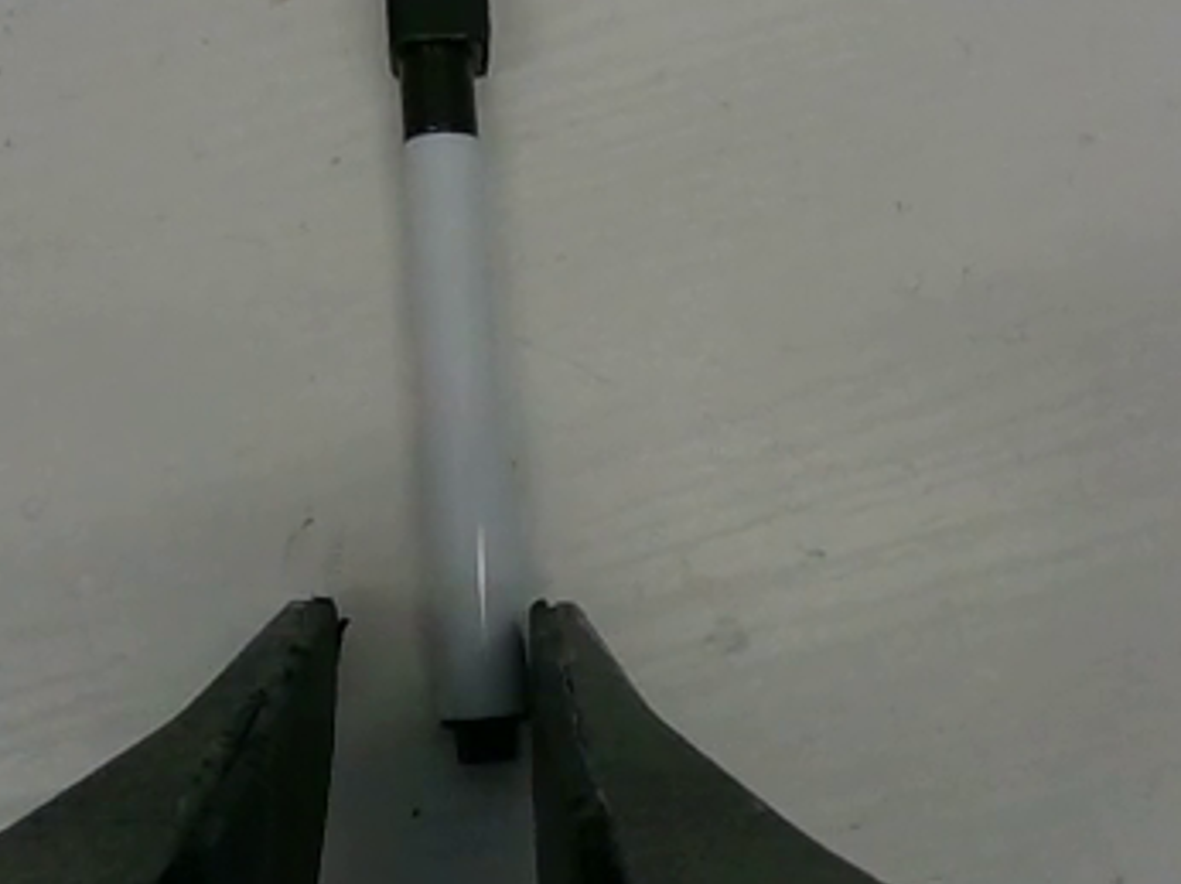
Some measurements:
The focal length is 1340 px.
Tell me the distance between the camera and the thin white pen barrel. Answer in a sentence. -> The depth of the thin white pen barrel is 15.2cm.
longest dimension the thin white pen barrel
Answer in a sentence. -> Judging from the image, the thin white pen barrel is about 6.6cm long.
